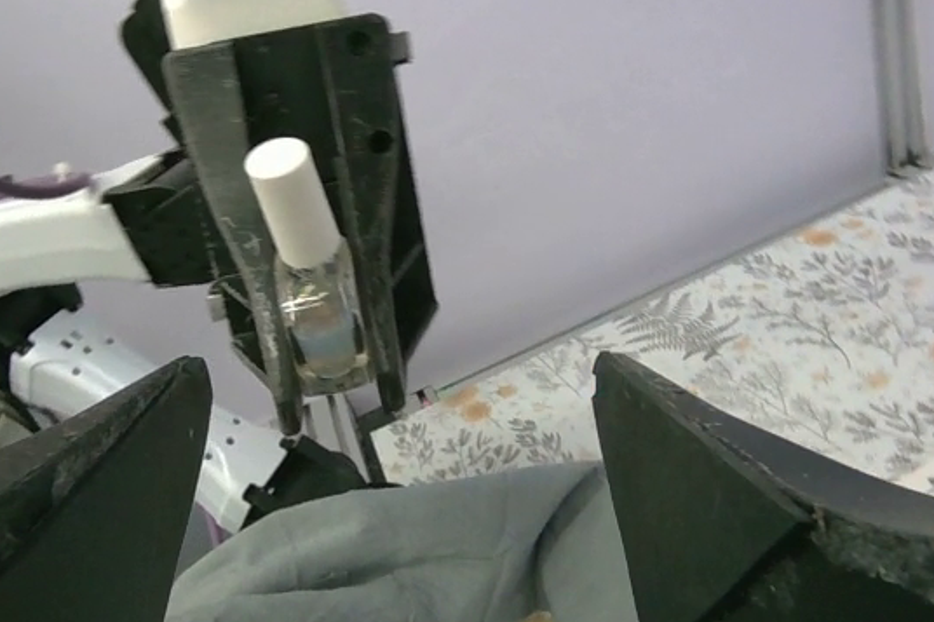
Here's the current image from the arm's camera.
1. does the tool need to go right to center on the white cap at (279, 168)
no
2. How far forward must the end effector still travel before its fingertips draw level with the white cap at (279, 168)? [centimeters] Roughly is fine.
5
